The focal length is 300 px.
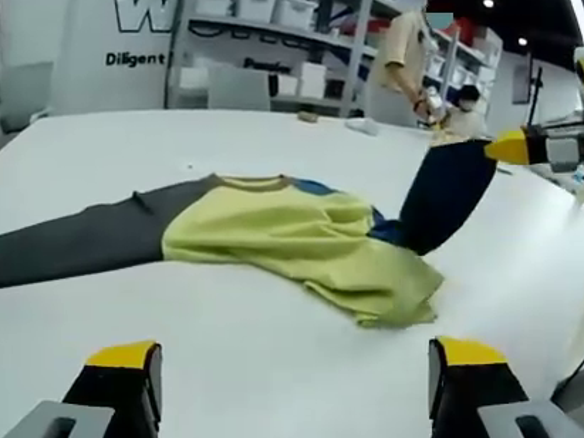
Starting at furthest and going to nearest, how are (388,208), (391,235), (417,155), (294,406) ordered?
(417,155) > (388,208) > (391,235) > (294,406)

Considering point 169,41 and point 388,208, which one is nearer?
point 388,208

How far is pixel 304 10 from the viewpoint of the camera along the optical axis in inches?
75.03

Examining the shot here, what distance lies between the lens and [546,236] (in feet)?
1.72

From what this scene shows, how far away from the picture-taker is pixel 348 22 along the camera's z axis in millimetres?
2496

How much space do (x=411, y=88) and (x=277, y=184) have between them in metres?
1.26

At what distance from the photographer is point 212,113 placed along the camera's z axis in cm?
99.0

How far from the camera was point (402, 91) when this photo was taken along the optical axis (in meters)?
1.45

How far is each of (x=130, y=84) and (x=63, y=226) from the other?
2395mm

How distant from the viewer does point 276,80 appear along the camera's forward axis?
2.11 meters

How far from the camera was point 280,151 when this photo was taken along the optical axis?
2.251ft

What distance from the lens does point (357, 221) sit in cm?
40.0

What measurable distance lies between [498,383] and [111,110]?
2771mm

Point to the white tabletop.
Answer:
[265,367]

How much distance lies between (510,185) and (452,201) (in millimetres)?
886

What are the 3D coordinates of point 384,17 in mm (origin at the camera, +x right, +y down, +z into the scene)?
(987, -2164, 2621)

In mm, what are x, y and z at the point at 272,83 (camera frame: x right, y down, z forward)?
(-154, -1017, 2106)

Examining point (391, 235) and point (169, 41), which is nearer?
point (391, 235)

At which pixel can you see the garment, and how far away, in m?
[279,243], 0.311 m
